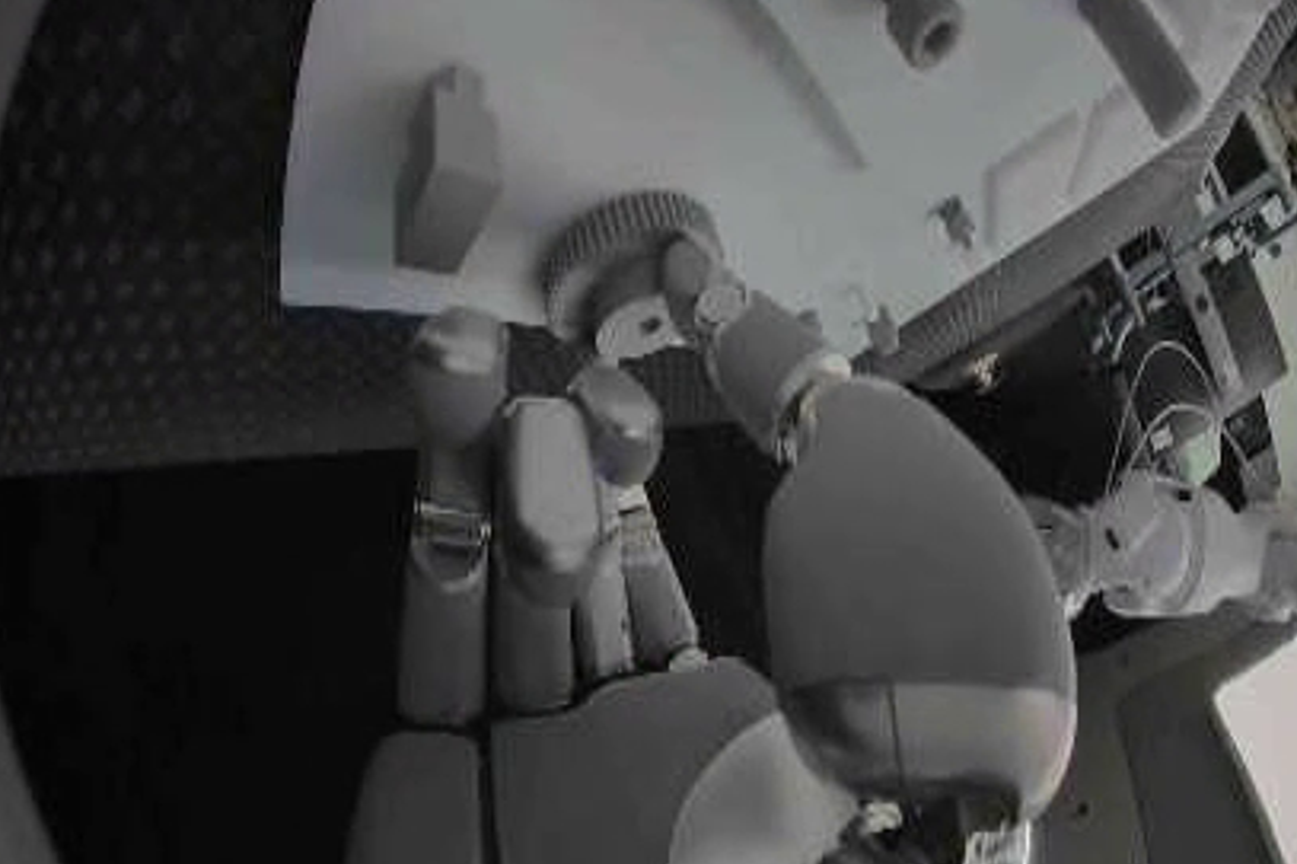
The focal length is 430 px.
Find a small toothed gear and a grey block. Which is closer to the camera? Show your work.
Small toothed gear: at (610, 247), depth ≈ 11.2 cm
Grey block: at (441, 167), depth ≈ 5.4 cm
Comparison: 5.4 < 11.2
Closer: grey block
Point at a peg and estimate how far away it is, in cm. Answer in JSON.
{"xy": [916, 7], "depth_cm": 5.8}
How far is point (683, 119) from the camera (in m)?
0.10
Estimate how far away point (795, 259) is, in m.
0.18
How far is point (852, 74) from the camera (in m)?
0.09
